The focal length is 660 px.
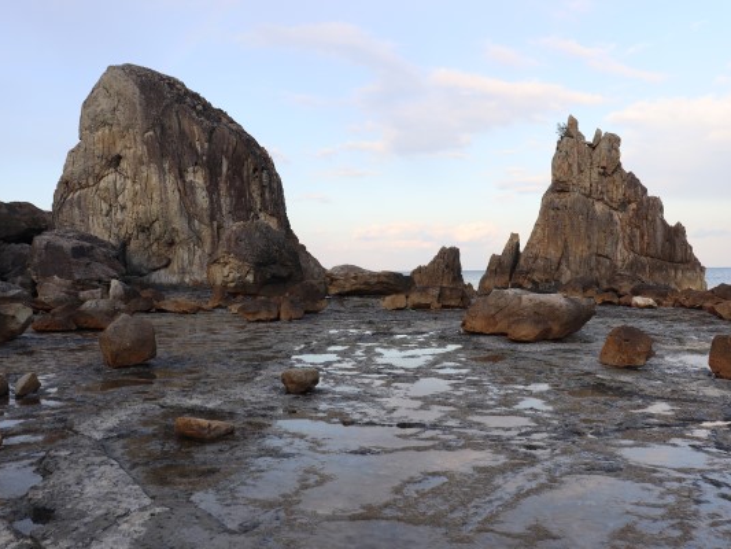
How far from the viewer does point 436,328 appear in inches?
667

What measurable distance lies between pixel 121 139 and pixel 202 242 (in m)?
10.2

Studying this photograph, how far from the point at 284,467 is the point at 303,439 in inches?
32.8

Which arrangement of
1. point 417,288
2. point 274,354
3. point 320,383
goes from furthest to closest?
point 417,288
point 274,354
point 320,383

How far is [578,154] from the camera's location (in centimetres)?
5481

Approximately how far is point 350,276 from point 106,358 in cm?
2217

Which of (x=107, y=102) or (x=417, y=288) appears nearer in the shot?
(x=417, y=288)

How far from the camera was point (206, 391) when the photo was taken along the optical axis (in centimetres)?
837

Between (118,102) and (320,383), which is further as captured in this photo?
(118,102)

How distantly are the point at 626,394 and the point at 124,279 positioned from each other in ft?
116

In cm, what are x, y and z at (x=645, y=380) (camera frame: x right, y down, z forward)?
(381, 145, 910)

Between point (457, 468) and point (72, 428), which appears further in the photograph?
point (72, 428)

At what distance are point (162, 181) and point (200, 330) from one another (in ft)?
124

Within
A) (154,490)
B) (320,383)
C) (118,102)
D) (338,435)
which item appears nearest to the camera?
(154,490)

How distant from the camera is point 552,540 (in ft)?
12.7

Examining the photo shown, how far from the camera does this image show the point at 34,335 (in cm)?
1546

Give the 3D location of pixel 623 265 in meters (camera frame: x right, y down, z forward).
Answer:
(20.17, -0.69, 52.23)

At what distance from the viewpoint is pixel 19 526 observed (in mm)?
4072

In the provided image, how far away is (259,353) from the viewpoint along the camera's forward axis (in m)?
12.2

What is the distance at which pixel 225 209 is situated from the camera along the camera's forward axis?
55.0 m

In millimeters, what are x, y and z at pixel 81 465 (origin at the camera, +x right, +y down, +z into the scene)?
(-2296, 1548, 5328)

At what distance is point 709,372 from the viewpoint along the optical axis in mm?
9736

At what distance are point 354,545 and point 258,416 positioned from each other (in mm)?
3397
